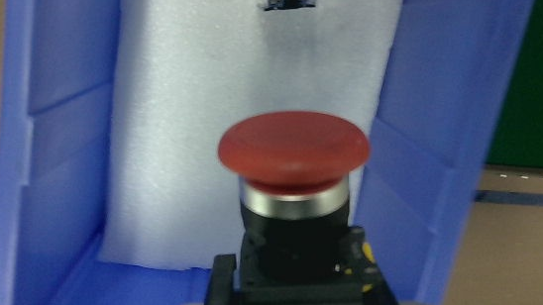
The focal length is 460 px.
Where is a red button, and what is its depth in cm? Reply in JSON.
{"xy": [280, 149], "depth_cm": 14.3}
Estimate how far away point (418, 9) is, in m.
0.259
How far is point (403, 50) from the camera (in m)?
0.270
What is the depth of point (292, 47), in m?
0.279
